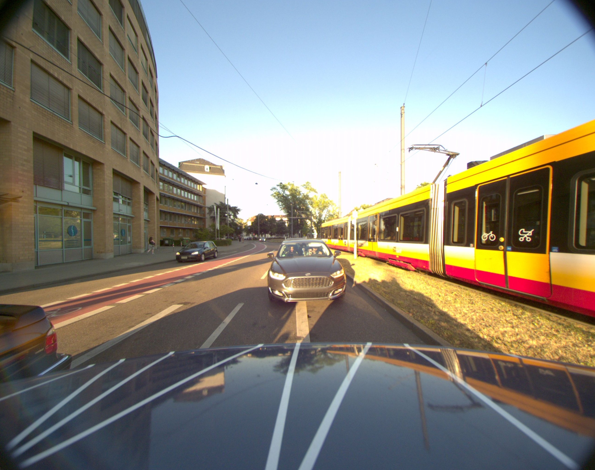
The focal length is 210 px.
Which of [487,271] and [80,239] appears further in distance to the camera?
[80,239]

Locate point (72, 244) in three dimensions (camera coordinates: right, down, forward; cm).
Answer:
(-1413, 58, 1328)

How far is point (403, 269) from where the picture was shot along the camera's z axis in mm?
8638

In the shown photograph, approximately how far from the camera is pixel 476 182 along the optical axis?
17.0ft

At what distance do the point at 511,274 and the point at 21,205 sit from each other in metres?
18.3

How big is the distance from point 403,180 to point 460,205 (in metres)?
11.1

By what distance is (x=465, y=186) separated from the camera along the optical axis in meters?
5.52

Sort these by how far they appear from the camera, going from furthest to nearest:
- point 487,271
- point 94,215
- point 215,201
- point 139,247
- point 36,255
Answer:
1. point 215,201
2. point 139,247
3. point 94,215
4. point 36,255
5. point 487,271

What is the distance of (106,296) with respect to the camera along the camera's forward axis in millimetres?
6473

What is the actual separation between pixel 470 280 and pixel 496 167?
2719mm

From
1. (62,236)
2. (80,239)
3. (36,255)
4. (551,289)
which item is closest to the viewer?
(551,289)

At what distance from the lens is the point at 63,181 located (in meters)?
12.6

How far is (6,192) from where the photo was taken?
951 cm

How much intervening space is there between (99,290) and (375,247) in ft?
40.0

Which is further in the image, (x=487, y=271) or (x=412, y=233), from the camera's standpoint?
(x=412, y=233)

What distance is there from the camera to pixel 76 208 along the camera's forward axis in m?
13.6

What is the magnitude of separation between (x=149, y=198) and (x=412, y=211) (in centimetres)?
2812

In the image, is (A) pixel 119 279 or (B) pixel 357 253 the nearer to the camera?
(A) pixel 119 279

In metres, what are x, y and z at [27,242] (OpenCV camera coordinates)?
(-12.86, 0.35, 10.08)

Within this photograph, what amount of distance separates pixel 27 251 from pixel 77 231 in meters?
3.93

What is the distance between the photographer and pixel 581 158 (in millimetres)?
3238

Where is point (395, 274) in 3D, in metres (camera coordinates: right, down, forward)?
(4.04, 1.61, 8.59)

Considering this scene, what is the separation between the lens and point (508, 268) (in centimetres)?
428
